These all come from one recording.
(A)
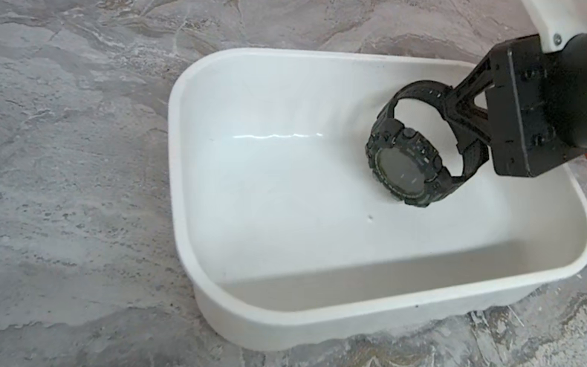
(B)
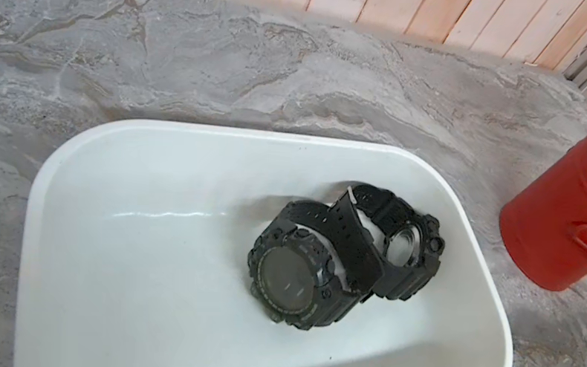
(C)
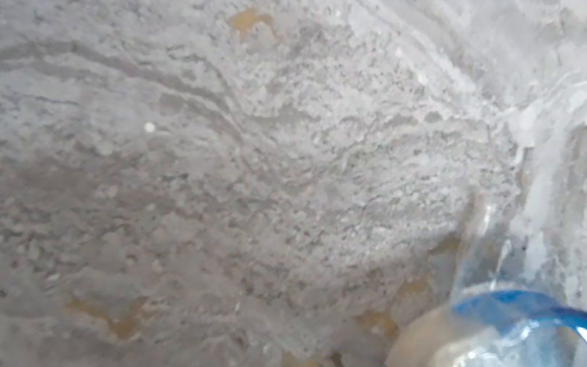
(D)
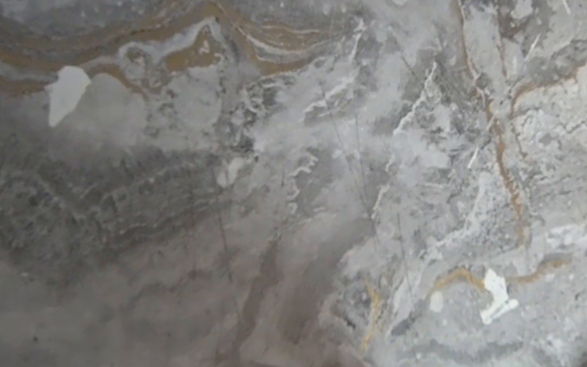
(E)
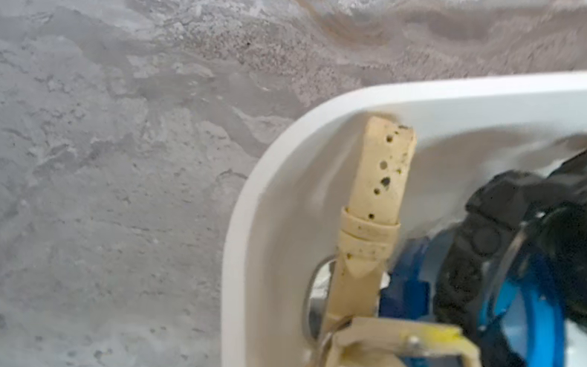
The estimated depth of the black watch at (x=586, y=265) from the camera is 152 millimetres.
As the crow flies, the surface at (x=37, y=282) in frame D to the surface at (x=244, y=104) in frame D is 55 millimetres.
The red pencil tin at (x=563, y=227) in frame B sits 368 millimetres from the camera.
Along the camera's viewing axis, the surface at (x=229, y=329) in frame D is 126 millimetres out.
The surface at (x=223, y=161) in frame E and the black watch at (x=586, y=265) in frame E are 139 millimetres apart.
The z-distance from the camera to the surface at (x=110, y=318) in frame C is 107 millimetres.
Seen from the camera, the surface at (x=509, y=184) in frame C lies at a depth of 116 millimetres.
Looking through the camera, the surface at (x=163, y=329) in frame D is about 124 millimetres away.
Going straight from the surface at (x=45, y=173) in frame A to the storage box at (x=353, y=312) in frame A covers 196 millimetres.
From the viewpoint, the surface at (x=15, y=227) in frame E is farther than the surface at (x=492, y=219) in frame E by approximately 66 millimetres.
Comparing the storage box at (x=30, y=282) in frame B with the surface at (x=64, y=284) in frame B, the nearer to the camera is the storage box at (x=30, y=282) in frame B.
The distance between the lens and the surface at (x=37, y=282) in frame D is 121 millimetres.
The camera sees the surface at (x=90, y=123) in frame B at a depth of 336 millimetres.
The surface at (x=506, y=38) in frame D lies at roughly 135 millimetres from the camera.
